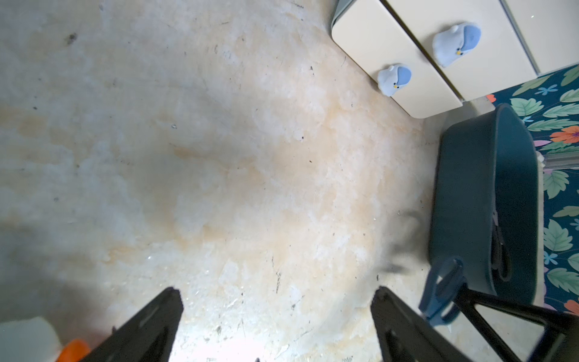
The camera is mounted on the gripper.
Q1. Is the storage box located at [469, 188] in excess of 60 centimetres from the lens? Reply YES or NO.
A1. NO

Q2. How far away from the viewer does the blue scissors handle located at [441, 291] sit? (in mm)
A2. ~189 millimetres

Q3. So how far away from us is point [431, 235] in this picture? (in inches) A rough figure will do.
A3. ~11 inches

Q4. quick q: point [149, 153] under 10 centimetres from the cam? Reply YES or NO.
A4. NO

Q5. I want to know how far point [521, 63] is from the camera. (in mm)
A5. ~179 millimetres

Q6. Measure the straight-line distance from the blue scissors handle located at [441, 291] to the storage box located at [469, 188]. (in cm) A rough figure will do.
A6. ~13 centimetres

